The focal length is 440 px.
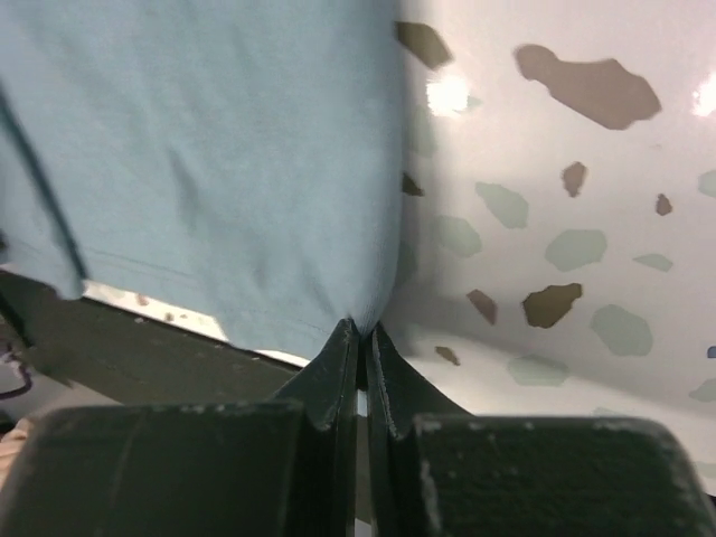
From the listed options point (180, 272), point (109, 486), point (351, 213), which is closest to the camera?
point (109, 486)

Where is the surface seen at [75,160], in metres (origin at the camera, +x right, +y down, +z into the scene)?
(-0.133, -0.052, 0.198)

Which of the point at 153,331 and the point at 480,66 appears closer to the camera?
the point at 480,66

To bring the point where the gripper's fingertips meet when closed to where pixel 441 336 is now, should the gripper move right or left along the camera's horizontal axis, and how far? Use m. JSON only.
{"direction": "right", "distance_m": 0.027}

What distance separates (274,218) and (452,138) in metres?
0.07

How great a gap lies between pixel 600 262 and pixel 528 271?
0.060 feet

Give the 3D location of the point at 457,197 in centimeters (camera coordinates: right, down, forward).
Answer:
(2.5, -2.1, 12.1)

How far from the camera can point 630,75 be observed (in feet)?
0.29

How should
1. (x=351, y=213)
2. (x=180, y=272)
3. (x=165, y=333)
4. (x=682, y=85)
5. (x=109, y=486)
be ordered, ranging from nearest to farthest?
(x=109, y=486) < (x=682, y=85) < (x=351, y=213) < (x=180, y=272) < (x=165, y=333)

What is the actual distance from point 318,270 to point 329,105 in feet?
0.20

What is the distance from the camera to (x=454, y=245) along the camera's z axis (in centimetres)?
13.0

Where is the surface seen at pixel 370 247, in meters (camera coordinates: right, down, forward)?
(0.001, -0.009, 0.139)

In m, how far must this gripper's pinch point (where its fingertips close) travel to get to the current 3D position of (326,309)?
0.02

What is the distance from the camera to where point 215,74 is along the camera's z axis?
0.448ft

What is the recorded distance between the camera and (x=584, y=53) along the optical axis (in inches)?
3.51

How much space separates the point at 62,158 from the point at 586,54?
218mm

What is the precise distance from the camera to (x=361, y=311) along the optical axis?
15.1 cm

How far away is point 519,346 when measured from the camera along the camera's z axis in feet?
0.46

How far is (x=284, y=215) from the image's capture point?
0.511 feet

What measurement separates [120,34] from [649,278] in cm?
17.8

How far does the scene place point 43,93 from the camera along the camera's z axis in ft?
0.60

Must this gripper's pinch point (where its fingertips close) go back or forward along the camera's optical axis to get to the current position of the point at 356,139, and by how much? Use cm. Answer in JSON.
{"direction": "back", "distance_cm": 2.7}

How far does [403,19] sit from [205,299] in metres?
0.15

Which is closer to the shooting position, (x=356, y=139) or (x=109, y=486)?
(x=109, y=486)

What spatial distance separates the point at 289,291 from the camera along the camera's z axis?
0.575 feet

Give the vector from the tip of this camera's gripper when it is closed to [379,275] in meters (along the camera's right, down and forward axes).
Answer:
(0.006, -0.018, -0.006)

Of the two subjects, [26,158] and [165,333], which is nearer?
[26,158]
